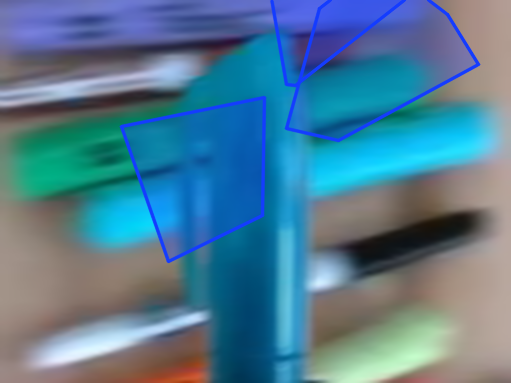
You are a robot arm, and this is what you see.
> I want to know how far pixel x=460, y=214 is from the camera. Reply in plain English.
About 10.3 inches.
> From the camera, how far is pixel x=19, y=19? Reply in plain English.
It's roughly 9.1 inches from the lens.
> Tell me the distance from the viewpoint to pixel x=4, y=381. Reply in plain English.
It's 9.4 inches away.
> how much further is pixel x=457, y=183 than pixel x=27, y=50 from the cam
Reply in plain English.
Just about 1.4 inches.
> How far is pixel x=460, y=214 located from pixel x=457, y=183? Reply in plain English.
About 0.4 inches apart.
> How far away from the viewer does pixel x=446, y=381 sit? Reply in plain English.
10.4 inches.
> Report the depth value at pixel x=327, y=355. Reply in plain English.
It's roughly 9.7 inches from the lens.
